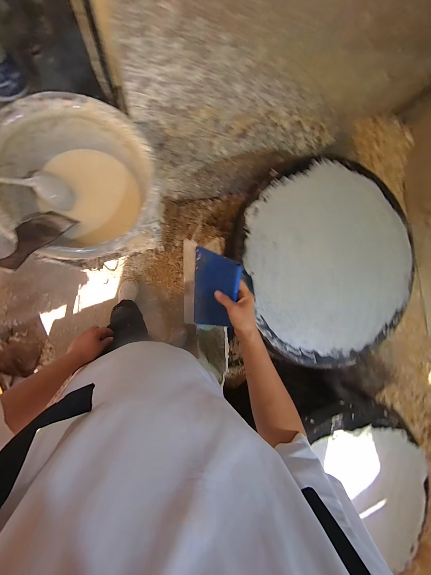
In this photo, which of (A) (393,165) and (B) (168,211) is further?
(B) (168,211)

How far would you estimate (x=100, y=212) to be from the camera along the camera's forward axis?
702mm

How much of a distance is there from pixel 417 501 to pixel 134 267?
56.57 inches

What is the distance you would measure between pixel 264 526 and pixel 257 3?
28.98 inches

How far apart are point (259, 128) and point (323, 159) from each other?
0.815 ft

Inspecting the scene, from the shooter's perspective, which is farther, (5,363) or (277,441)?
(5,363)

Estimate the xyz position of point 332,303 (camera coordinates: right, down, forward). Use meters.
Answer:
(0.342, 0.048, 0.623)

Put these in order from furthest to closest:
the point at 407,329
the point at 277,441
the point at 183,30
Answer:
the point at 407,329 → the point at 183,30 → the point at 277,441

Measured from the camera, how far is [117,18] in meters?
0.354

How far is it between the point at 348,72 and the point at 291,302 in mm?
618

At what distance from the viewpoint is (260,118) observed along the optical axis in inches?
25.72

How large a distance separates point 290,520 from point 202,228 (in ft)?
3.218

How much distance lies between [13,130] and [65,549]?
0.808 metres

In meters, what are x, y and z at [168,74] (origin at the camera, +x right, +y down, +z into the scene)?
(-0.102, -0.464, 0.464)

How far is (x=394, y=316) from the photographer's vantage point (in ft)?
2.240

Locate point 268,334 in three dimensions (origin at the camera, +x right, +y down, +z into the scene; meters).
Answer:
(0.148, 0.132, 0.592)

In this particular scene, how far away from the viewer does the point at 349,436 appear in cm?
63.0

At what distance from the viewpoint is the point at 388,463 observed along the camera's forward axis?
647 mm

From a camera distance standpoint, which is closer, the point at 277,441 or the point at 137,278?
the point at 277,441

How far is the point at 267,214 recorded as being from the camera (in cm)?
58.5

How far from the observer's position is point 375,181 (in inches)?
24.88

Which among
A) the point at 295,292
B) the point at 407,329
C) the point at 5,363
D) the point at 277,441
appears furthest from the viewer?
the point at 5,363

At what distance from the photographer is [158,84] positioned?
1.575 ft
